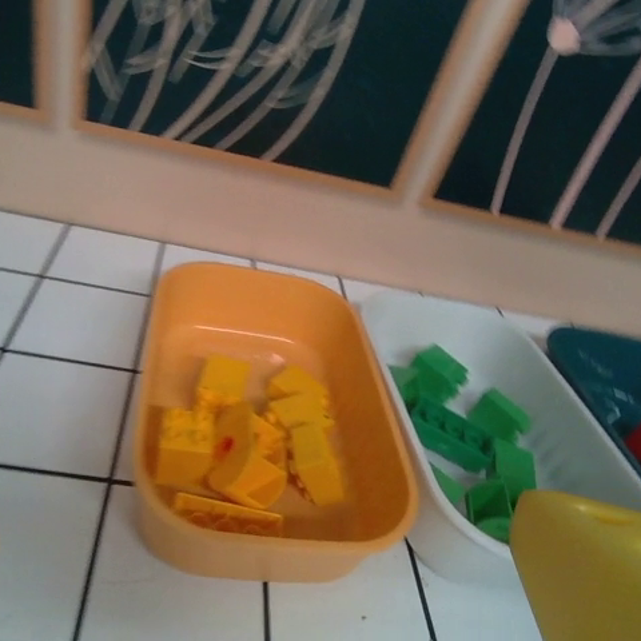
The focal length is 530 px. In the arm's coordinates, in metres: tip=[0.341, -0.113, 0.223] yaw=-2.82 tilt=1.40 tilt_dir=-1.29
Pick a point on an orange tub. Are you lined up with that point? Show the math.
Orange tub: pixel (273, 556)
Where the gripper would land if it went straight down: below the picture
Error right in the picture ≈ 0.054 m
Error up in the picture ≈ 0.092 m
Picture right, in the arm's axes = (cos(yaw), sin(yaw)) = (cos(-2.82), sin(-2.82)) = (-0.949, -0.316)
Picture up, in the arm's axes = (-sin(yaw), cos(yaw)) = (0.316, -0.949)
Move = error right · picture right + error up · picture up = 0.054 · (-0.949, -0.316) + 0.092 · (0.316, -0.949) = (-0.022, -0.104) m
Goal = tip + move = (0.341, -0.113) + (-0.022, -0.104) = (0.319, -0.217) m
Length of the move = √((-0.022)² + (-0.104)²) = 0.106 m
Lined up (within 0.02 m)? 0.106 ≥ 0.02, so no
